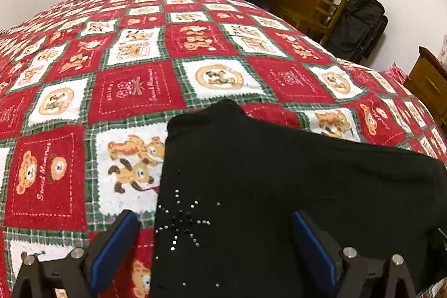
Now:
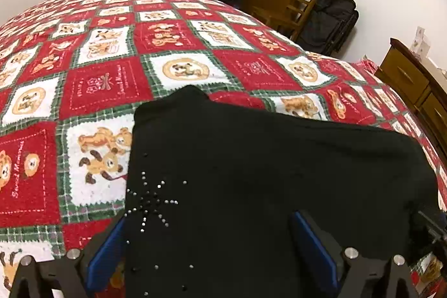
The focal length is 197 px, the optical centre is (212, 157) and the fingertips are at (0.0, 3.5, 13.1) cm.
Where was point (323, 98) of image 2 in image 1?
[355, 113]
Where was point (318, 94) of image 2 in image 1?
[351, 108]
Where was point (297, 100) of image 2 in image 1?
[330, 115]
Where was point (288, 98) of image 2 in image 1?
[321, 113]
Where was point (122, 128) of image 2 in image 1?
[154, 137]
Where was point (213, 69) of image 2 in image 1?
[247, 78]
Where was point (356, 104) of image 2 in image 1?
[387, 120]
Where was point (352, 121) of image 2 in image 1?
[383, 138]
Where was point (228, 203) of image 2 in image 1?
[259, 226]
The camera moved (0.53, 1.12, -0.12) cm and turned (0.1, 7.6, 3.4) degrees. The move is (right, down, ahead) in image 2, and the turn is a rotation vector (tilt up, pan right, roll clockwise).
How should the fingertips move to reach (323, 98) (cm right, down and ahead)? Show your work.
Match in image 1: (355, 113)
Lens distortion: too large to triangulate
Estimated depth ≈ 20.9 cm
Right of the camera ≈ 13.8 cm
Down from the camera ≈ -7.3 cm
Offset = (right, down, depth) - fingertips = (13.8, -7.3, 20.9) - (0.0, 3.5, 13.1) = (13.8, -10.8, 7.8) cm
Between the fingers? no
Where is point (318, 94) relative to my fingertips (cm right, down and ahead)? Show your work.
Match in image 1: (351, 108)
Lens distortion: too large to triangulate
Estimated depth ≈ 21.4 cm
Right of the camera ≈ 13.5 cm
Down from the camera ≈ -8.0 cm
Offset = (right, down, depth) - fingertips = (13.5, -8.0, 21.4) - (0.0, 3.5, 13.1) = (13.5, -11.5, 8.3) cm
Between the fingers? no
